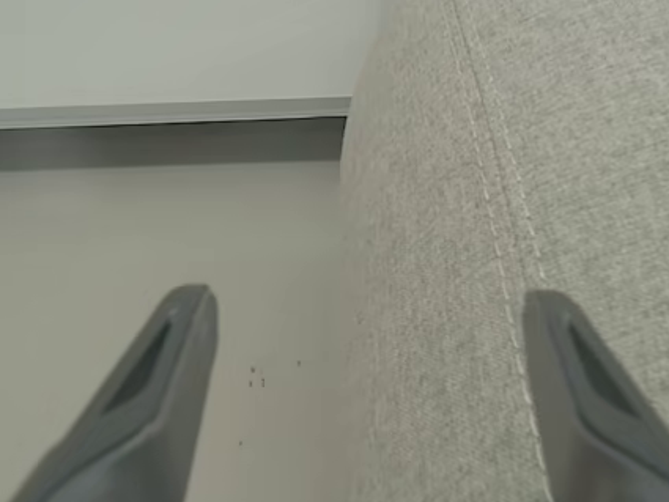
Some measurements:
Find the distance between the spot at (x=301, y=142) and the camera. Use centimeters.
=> about 74.9 centimetres
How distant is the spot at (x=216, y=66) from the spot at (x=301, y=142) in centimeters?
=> about 13.4 centimetres
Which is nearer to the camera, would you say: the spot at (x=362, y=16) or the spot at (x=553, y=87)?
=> the spot at (x=553, y=87)
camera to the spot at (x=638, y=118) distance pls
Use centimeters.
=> about 17.5 centimetres
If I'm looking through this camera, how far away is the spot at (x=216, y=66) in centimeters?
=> about 64.3 centimetres
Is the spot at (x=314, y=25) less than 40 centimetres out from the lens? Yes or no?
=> no
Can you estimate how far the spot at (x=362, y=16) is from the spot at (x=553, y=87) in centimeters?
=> about 44.7 centimetres
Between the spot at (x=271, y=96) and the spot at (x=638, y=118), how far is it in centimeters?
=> about 51.6 centimetres
